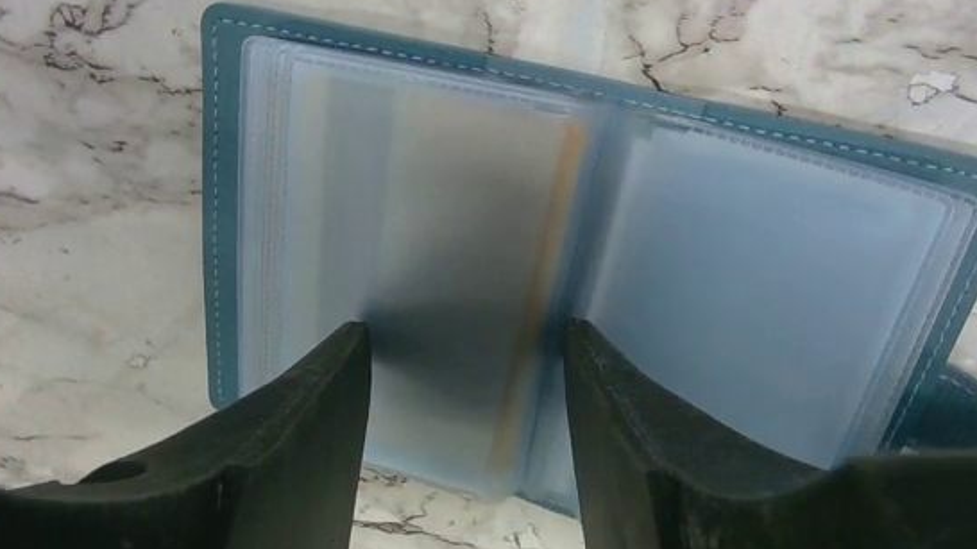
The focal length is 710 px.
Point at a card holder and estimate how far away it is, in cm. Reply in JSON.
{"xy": [453, 197], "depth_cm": 14.5}
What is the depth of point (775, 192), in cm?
13.3
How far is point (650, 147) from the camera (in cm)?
13.6
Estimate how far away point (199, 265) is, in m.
0.17
